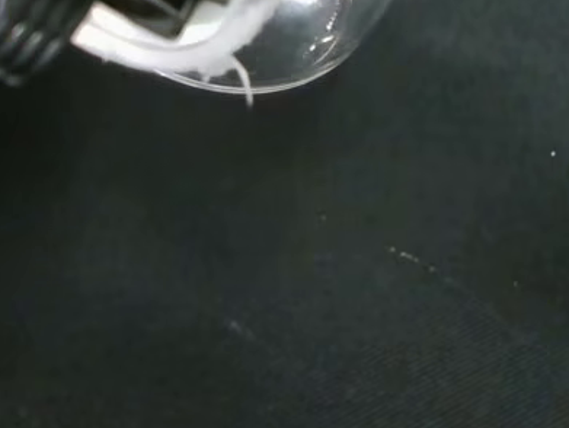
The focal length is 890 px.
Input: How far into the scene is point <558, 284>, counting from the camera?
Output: Around 0.166 m.
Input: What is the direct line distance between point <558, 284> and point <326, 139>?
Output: Around 0.049 m.
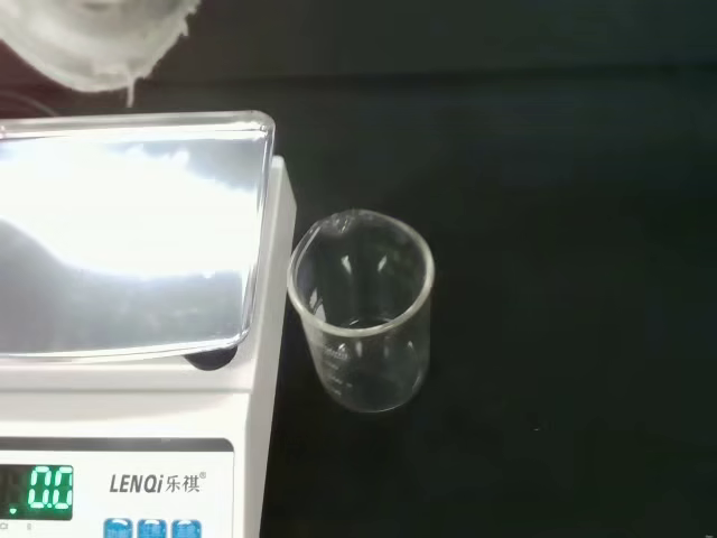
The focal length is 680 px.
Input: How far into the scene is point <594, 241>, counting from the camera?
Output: Around 0.428 m.
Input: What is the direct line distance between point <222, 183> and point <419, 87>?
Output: Around 0.199 m.
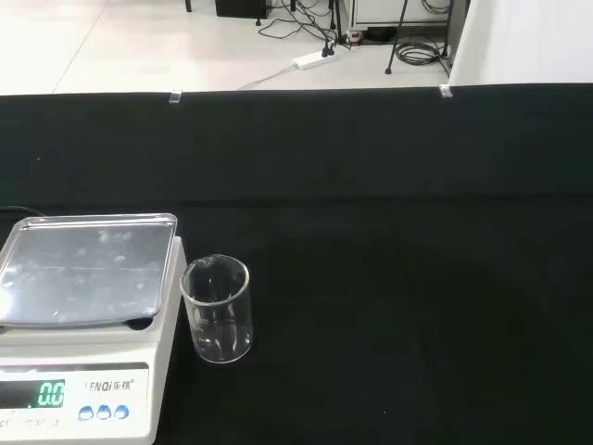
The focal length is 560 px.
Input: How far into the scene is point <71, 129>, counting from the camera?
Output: Around 0.918 m.
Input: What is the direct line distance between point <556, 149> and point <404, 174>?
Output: Around 0.251 m.
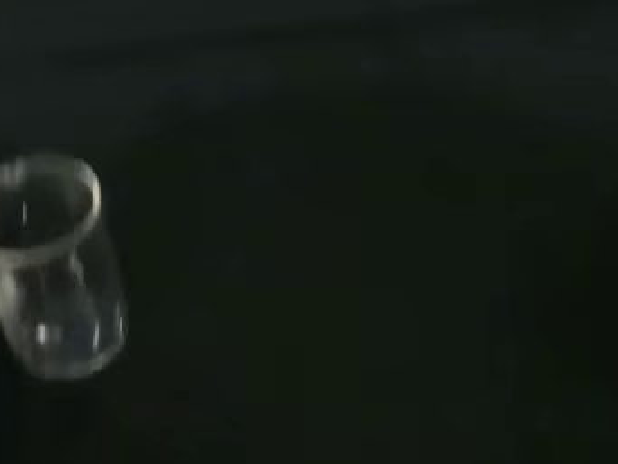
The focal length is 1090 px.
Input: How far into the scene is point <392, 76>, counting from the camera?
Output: Around 0.710 m.
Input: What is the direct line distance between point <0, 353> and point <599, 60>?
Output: Around 0.412 m.
